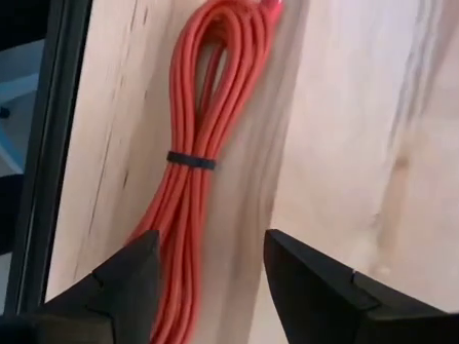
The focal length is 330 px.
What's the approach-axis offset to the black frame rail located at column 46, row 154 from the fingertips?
Roughly 0.049 m

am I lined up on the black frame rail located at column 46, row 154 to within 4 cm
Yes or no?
No

